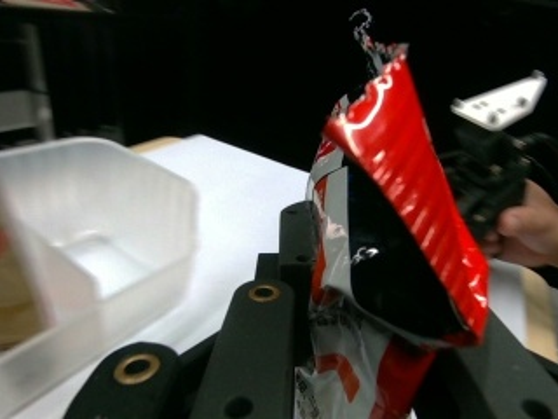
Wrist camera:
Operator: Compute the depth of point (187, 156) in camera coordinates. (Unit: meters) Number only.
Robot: 0.572
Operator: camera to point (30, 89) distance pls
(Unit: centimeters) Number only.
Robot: 158.2
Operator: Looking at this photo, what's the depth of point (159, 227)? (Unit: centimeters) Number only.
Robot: 31.6
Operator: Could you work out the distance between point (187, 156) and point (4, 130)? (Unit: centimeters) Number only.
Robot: 145.4
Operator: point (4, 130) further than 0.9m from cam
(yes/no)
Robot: yes
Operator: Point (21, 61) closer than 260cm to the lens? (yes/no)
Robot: yes
